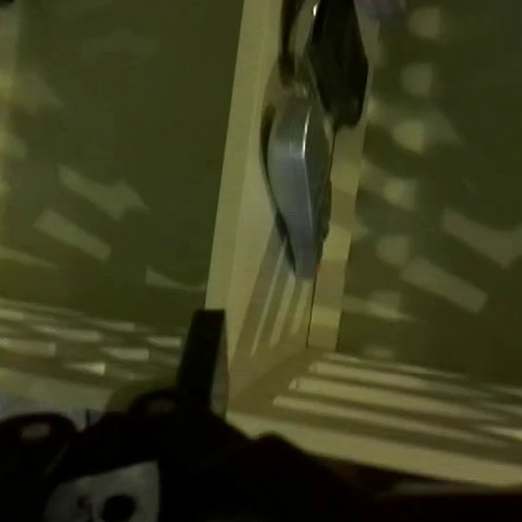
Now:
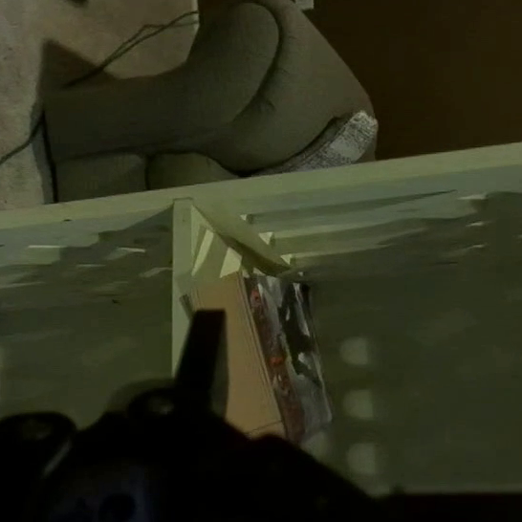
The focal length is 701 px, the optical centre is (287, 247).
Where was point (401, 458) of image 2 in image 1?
[458, 85]
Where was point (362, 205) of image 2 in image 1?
out of view
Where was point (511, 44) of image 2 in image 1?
out of view
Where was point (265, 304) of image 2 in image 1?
out of view
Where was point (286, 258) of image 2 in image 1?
out of view
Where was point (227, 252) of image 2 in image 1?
out of view
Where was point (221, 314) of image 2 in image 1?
on the gripper
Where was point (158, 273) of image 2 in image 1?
out of view
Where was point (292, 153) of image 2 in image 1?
out of view
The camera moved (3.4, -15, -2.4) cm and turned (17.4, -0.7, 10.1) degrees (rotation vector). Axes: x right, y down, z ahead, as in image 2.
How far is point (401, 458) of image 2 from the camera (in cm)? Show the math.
Same point in image 1: (458, 85)
Lens distortion: small
With the camera's turn undone = (458, 85) rotated by (-17.4, 0.7, -10.1) degrees = (450, 272)
Disparity in y = 272 − 458 = -186 px
Pixels from centre = 272 − 247 = 25 px
Depth = (focal length × move down − pixels from centre × move ahead) ÷ disparity = (701 × (-15) − 25 × (-2.4)) ÷ (-186) = (-10515 − (-60)) ÷ (-186) = -10455 ÷ (-186) = 56.2 cm
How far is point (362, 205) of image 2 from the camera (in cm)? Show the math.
Same point in image 1: out of view, so can't triangulate
Depth by eye ≈ 40.6 cm
